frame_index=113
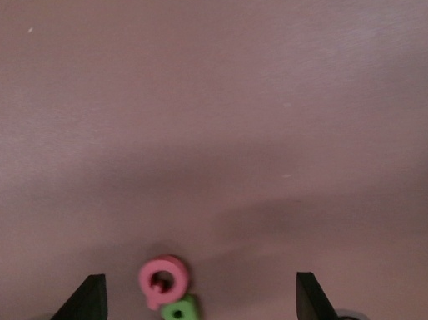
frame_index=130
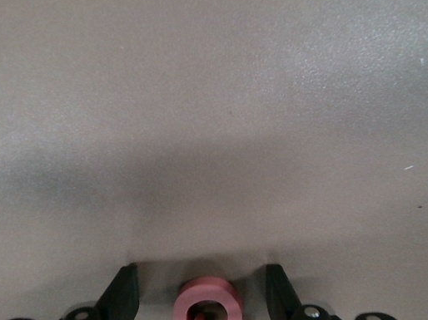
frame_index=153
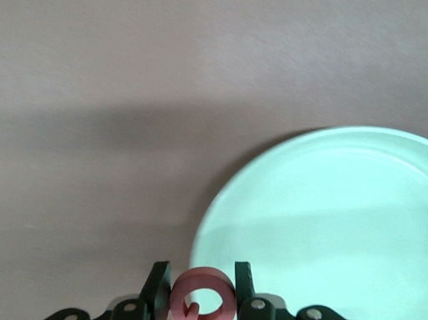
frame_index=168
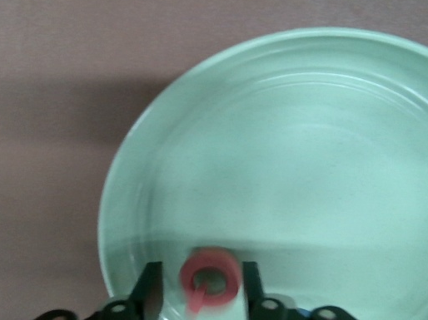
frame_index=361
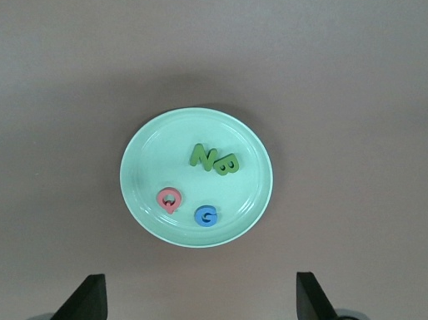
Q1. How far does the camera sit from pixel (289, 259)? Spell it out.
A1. forty-nine centimetres

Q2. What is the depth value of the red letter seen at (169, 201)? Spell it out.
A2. forty-five centimetres

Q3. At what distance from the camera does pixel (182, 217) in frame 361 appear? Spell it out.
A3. forty-six centimetres

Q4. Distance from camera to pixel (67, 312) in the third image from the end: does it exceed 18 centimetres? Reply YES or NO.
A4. NO

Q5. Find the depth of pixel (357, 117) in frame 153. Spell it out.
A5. twenty centimetres

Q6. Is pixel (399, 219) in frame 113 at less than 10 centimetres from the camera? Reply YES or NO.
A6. NO

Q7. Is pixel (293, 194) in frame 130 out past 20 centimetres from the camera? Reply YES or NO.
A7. NO

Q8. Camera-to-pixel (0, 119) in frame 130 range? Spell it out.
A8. fifteen centimetres

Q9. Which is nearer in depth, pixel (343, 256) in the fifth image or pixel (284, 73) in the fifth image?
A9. pixel (284, 73) in the fifth image

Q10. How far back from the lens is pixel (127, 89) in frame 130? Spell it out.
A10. fifteen centimetres

